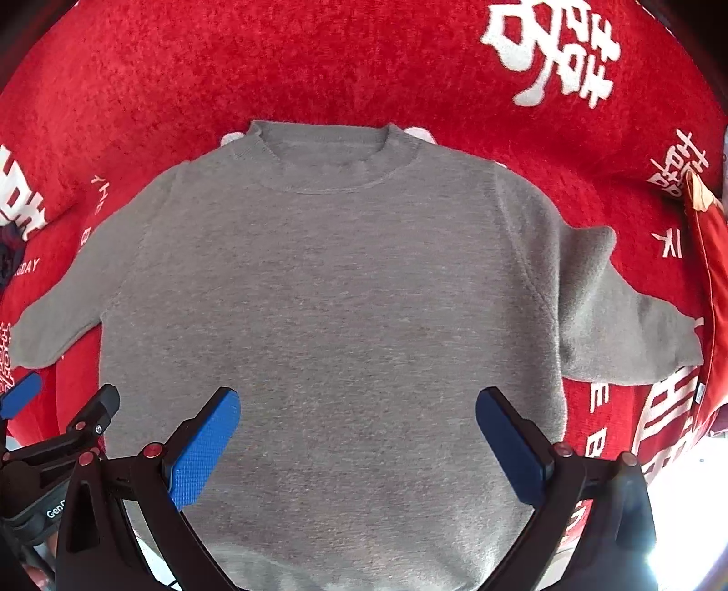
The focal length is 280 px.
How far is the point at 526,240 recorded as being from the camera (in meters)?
0.210

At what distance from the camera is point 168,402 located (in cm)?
17.9

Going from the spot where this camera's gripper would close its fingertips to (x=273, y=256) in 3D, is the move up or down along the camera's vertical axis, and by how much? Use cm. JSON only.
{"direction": "up", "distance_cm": 7.6}

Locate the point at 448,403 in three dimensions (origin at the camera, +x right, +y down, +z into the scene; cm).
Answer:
(6.1, 6.6, 18.1)

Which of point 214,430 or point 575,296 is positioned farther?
point 575,296

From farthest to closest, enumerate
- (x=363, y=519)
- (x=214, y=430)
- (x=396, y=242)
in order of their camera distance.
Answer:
(x=396, y=242), (x=363, y=519), (x=214, y=430)

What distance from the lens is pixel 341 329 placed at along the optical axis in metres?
0.194

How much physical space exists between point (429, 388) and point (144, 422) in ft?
0.778

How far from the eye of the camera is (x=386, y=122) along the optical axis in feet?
0.800

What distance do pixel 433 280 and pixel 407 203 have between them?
0.231ft

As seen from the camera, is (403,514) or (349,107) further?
(349,107)

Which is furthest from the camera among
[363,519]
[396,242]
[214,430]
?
[396,242]

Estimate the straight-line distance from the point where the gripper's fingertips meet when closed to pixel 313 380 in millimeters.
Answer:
66

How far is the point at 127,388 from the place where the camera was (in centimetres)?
18.0

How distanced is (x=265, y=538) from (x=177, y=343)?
171 mm

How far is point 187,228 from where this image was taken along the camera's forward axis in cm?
21.7

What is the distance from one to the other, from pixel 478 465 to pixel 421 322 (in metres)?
0.116

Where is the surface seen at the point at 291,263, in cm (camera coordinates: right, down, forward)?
(-5.2, -3.3, 20.7)

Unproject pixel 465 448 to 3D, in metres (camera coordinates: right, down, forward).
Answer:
(0.075, 0.100, 0.173)

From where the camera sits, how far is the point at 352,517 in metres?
0.159

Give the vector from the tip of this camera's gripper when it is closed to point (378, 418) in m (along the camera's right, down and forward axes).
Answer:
(0.011, 0.038, 0.050)

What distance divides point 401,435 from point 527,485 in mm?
122

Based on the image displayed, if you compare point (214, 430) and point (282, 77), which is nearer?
point (214, 430)

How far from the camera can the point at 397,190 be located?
0.740 feet

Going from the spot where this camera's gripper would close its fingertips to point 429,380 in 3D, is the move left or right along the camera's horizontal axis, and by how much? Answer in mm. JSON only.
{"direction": "right", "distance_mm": 46}

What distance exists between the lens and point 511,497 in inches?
6.35
